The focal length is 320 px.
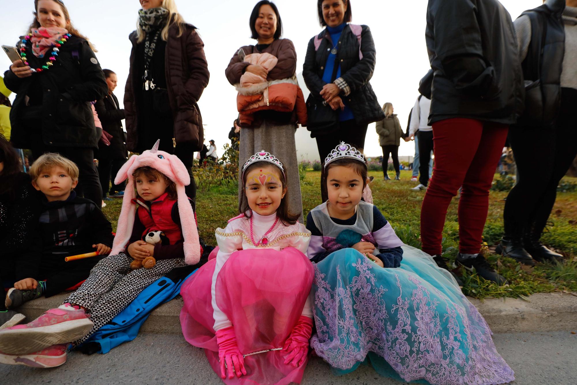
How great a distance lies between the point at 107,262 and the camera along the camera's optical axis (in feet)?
7.32

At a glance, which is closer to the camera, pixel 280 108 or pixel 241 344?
pixel 241 344

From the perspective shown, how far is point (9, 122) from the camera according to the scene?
408 centimetres

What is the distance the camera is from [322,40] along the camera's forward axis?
296 centimetres

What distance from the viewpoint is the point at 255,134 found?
309 cm

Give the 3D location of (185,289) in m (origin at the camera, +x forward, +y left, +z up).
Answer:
(2.12, 0.69, -0.65)

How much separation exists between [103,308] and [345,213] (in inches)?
63.3

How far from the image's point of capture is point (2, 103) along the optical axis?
4.35 m

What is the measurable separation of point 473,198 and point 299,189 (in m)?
1.54

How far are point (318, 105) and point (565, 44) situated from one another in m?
1.89

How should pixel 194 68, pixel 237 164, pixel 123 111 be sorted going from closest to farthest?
pixel 194 68 < pixel 123 111 < pixel 237 164

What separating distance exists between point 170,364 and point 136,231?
47.0 inches

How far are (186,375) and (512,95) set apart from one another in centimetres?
264

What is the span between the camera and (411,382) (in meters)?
1.56

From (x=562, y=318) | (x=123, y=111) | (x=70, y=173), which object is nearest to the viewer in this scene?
(x=562, y=318)

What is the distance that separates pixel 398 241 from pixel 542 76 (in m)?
1.66

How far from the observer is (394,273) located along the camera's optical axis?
5.32 ft

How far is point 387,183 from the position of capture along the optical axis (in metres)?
8.08

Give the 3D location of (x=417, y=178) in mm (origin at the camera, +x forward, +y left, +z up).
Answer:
(8320, -3391, 365)

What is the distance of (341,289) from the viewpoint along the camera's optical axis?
5.38 ft

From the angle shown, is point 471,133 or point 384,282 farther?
point 471,133

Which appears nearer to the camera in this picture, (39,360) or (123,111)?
(39,360)

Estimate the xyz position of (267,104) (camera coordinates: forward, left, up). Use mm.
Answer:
(2807, 188, 779)
